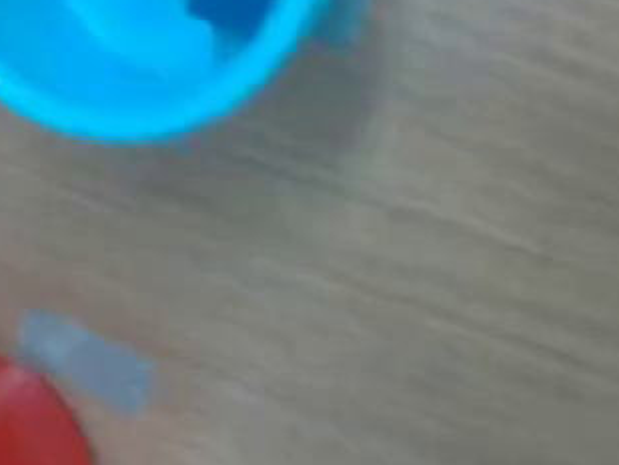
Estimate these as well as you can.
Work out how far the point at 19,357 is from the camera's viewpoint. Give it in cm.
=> About 37.3 centimeters from the camera.
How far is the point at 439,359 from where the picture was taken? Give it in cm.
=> Estimated at 34.6 centimeters.
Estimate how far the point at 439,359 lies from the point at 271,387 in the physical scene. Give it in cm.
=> Roughly 5.0 centimeters.
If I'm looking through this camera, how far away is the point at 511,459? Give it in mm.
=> I'd estimate 348 millimeters.
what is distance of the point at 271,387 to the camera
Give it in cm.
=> About 35.8 centimeters from the camera.
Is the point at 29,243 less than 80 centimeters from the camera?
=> Yes
